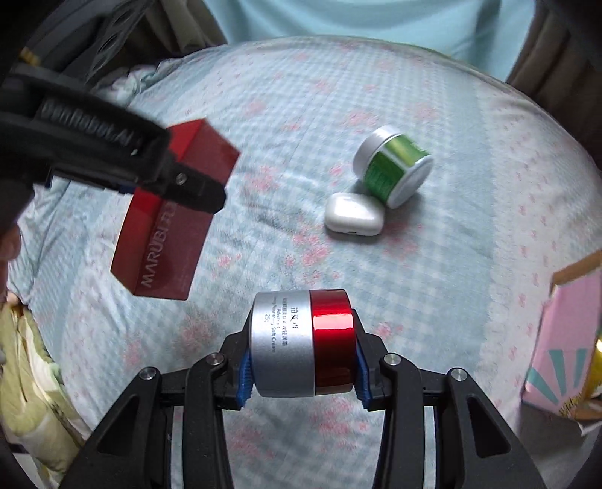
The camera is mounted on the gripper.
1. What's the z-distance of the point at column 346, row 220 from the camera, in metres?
0.210 metres.
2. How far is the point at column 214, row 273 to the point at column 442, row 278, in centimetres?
23.2 centimetres.
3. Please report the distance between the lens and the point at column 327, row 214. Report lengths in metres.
0.219 metres.
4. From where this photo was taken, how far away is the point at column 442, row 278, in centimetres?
19.3 centimetres.
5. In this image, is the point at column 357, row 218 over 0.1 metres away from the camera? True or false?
True.
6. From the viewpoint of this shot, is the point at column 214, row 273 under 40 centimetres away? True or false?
True.
